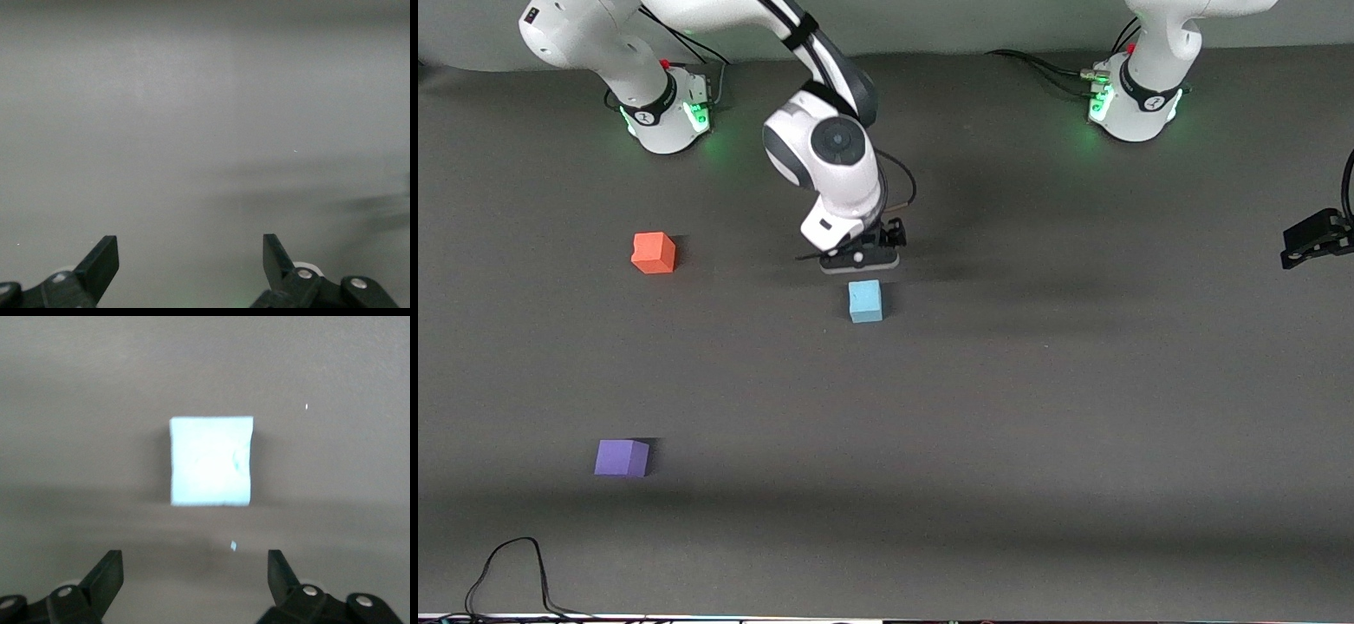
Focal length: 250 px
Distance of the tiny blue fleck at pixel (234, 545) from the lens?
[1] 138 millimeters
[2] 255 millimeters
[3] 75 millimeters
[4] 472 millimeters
[2] 255 millimeters

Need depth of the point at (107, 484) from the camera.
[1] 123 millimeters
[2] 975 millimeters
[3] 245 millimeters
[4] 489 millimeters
[3] 245 millimeters

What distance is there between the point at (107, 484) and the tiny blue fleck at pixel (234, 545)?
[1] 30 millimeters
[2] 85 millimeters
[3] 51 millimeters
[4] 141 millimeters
[4] 141 millimeters

